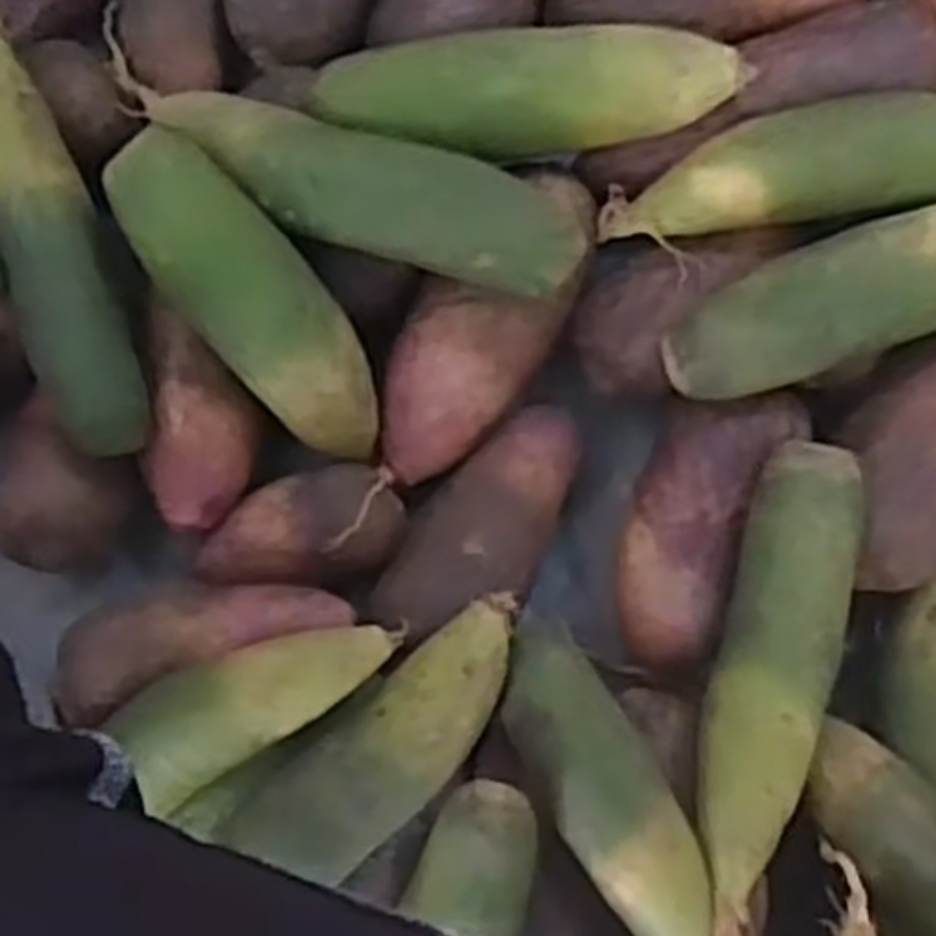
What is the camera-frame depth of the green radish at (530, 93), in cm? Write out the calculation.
Opposite edges: (308, 101), (743, 85)
Actual size parallel to the image plane ≈ 21.0 cm
Size in pixels = √((743 − 308)² + (101 − 85)²) = 435 px
Focal length ≈ 1220 px
Distance from the camera = focal length × actual size ÷ size in pixels = 1220 × 21.0 ÷ 435 = 58.9 cm
